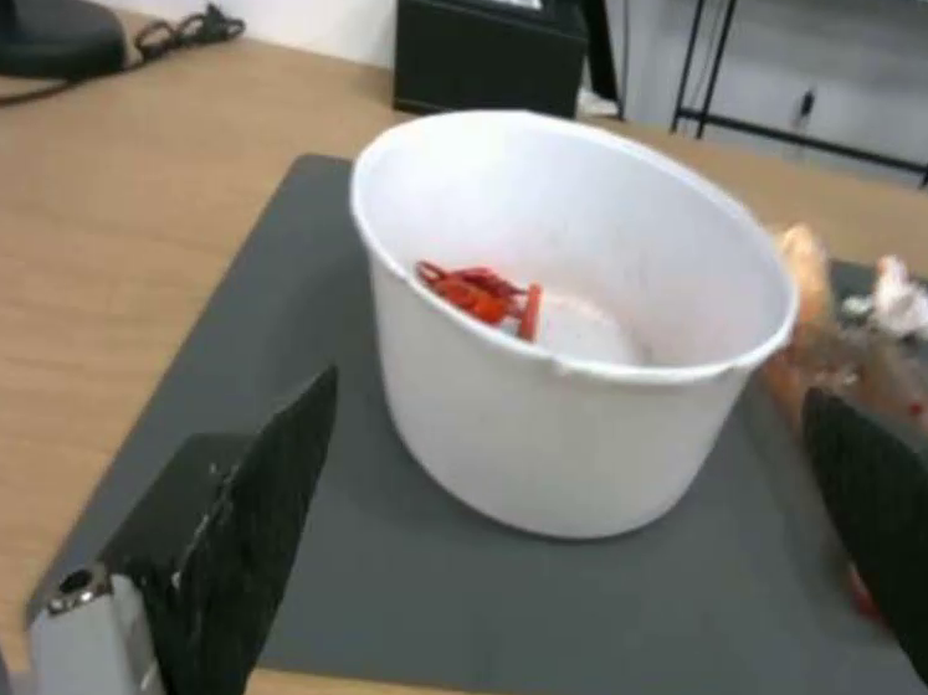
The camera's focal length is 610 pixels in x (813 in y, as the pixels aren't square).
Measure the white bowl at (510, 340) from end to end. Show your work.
Real size ≈ 21.9 cm
Endpoints: (425, 468), (641, 146)
Size in pixels = √((641 − 425)² + (468 − 146)²) = 388 px
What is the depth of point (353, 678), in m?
0.236
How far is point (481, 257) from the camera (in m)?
0.417
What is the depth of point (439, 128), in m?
0.375
